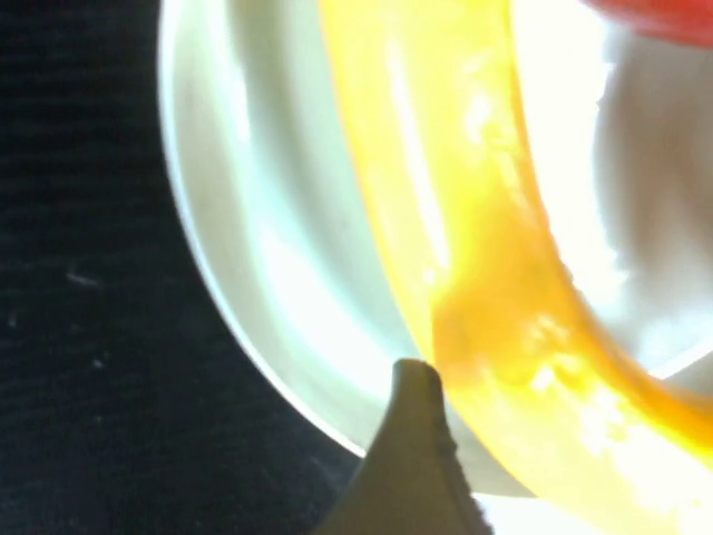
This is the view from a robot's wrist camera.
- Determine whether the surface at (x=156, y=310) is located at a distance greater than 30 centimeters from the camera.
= no
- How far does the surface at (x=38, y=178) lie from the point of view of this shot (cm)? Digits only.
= 12.9
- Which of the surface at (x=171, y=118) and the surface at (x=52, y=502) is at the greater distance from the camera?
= surface at (x=52, y=502)
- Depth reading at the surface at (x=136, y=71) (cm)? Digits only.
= 12.7
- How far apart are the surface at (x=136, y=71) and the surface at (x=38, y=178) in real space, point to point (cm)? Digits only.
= 2.8
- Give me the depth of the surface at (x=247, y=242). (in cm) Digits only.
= 14.0
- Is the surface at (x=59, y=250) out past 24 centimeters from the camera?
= no
